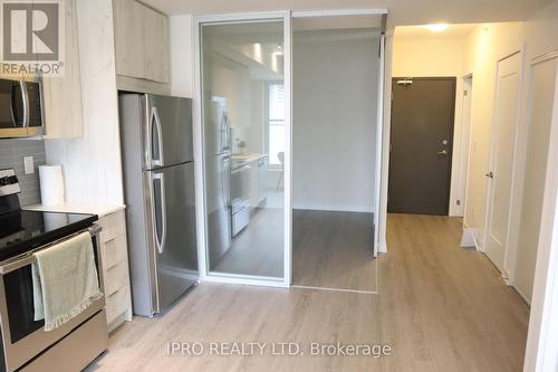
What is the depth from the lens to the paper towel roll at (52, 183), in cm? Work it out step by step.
Edge pixels: (50, 164), (54, 206)
True size across the line of sight ≈ 30.1 cm
Apparent size = √((54 - 50)² + (206 - 164)²) = 42 px
Focal length ≈ 400 px
Depth = focal length · true size / apparent size = 400 · 30.1 / 42 = 286.7 cm
